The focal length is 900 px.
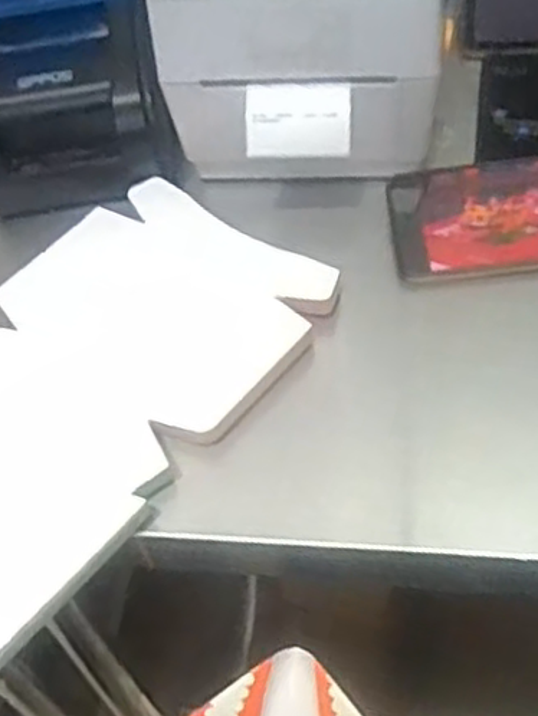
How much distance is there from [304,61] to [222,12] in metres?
0.05

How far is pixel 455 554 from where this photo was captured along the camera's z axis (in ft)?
1.46

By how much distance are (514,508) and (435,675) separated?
72.9 centimetres

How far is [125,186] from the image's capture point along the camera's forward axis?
1.996ft

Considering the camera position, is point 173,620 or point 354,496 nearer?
point 354,496

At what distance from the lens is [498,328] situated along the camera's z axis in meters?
0.52

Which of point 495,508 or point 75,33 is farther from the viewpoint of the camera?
point 75,33

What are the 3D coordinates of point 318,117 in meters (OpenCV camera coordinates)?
(0.030, -0.143, 0.546)

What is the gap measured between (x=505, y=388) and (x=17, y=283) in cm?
29.8

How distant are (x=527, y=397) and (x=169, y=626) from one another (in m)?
0.55

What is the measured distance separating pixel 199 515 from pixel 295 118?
9.59 inches

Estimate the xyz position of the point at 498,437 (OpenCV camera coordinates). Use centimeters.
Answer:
(12.5, 4.4, 48.2)

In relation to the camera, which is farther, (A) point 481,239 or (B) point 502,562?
(A) point 481,239

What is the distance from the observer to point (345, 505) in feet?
1.56

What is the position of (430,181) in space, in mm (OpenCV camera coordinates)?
(103, -111, 572)

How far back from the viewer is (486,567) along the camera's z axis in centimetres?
44.5

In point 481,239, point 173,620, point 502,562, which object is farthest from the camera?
point 173,620

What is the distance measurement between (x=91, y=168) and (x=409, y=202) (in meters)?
0.21

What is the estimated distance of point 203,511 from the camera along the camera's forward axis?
481 mm

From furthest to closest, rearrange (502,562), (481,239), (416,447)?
(481,239) → (416,447) → (502,562)

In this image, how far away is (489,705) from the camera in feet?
3.60

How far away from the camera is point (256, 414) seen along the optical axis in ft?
1.68

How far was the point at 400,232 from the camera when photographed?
56.7 centimetres
